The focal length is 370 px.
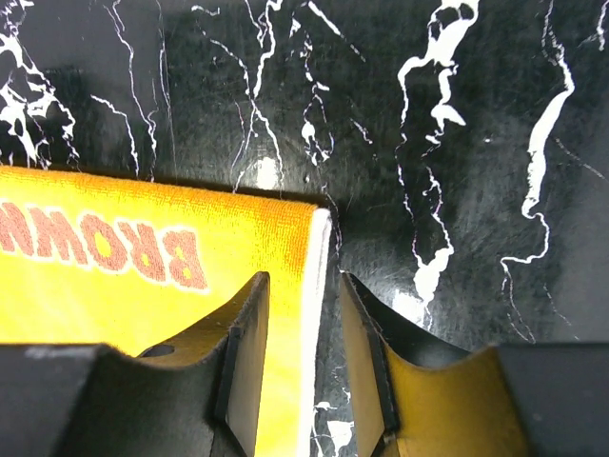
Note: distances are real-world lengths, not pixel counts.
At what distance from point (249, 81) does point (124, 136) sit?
74 mm

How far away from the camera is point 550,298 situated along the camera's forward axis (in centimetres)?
15.9

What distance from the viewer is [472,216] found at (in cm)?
15.7

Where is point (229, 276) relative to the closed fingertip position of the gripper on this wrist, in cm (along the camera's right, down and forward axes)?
(-3.6, 0.2, 3.1)

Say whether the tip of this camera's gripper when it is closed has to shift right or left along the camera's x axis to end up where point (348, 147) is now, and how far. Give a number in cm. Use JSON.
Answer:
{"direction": "right", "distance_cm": 1.9}

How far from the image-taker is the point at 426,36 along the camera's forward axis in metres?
0.141

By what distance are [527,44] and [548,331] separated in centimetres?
11.9

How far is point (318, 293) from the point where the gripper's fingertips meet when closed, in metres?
0.032

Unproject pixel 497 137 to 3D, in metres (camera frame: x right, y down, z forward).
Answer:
(0.074, -0.037, 0.146)

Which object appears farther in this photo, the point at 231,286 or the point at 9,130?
the point at 9,130

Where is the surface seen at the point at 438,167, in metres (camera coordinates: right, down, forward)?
(0.054, -0.027, 0.154)

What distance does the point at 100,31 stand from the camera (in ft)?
0.567

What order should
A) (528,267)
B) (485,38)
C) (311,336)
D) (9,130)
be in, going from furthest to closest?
(9,130)
(311,336)
(528,267)
(485,38)

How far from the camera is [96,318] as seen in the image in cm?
21.6

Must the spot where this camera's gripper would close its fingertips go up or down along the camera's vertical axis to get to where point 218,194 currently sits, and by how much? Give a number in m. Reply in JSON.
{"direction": "up", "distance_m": 0.037}

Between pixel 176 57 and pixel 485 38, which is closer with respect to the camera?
pixel 485 38

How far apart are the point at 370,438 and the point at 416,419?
0.098ft

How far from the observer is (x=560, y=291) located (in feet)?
0.516

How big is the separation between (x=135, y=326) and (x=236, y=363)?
157 mm

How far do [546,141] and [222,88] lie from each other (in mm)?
136

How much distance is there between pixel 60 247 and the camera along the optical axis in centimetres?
20.4

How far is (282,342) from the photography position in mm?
185

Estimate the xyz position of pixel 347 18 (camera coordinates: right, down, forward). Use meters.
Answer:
(0.016, -0.084, 0.146)

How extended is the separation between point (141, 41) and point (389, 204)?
0.135 m

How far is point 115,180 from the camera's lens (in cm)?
19.0

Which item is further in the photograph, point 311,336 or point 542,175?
point 311,336

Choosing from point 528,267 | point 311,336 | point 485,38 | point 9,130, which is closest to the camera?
point 485,38
